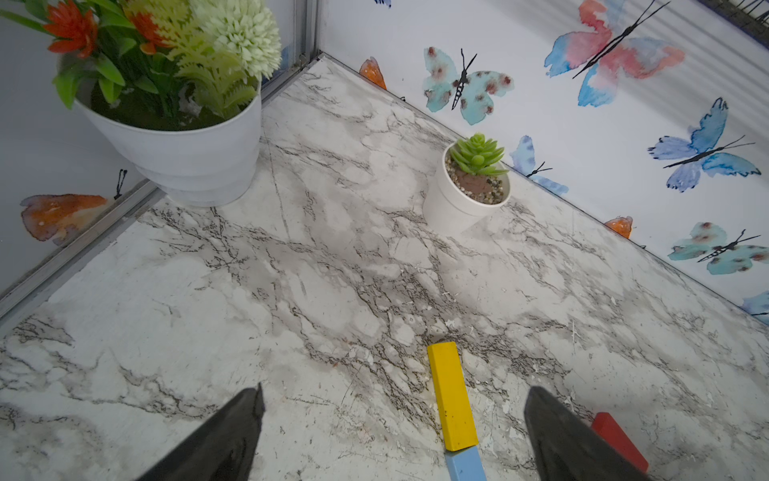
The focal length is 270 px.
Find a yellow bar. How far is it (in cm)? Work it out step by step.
Location: (460, 436)
Endpoints: (437, 399), (467, 393)
Size in the image = sqrt((467 - 437)**2 + (399 - 393)**2) = 31 px
Real size ~ 3.2 cm
Depth = focal length * real size / size in the image = 270 * 3.2 / 31 = 27.9 cm
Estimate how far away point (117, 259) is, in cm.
24.9
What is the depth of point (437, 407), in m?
0.28
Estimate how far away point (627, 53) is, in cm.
35.4
